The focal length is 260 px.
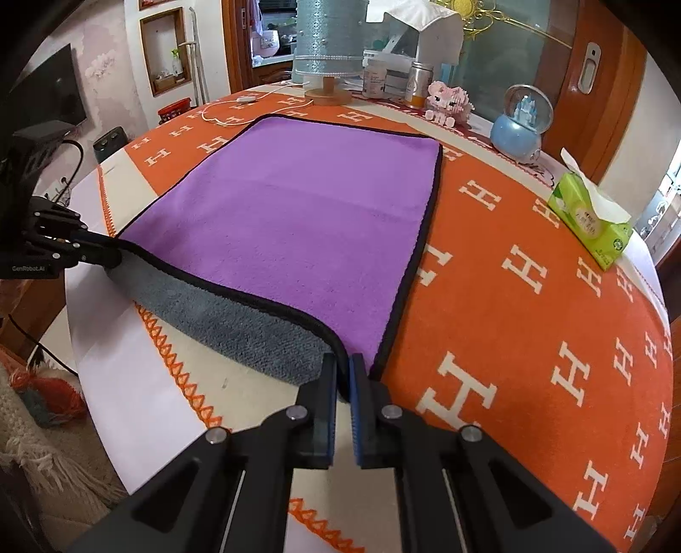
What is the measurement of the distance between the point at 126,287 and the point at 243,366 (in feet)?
0.466

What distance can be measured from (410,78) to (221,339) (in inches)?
23.19

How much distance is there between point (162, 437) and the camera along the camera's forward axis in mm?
118

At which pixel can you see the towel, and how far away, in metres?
[297, 212], 0.220 metres

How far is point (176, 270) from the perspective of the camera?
179mm

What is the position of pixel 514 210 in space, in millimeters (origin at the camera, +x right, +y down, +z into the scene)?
(211, -100, 255)

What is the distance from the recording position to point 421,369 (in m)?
0.153

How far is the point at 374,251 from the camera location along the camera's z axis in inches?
7.80

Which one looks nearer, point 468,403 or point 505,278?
point 468,403

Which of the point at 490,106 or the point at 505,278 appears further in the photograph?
the point at 490,106

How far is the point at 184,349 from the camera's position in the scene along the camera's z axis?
6.02 inches

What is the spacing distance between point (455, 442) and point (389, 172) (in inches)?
10.37

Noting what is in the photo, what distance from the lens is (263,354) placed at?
14.8cm

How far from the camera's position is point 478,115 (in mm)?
548

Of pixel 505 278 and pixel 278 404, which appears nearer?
pixel 278 404

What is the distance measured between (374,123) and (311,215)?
0.272 metres

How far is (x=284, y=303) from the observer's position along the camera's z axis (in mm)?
171

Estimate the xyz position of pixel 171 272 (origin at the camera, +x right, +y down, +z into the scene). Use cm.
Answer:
(-13.7, -1.6, 17.8)
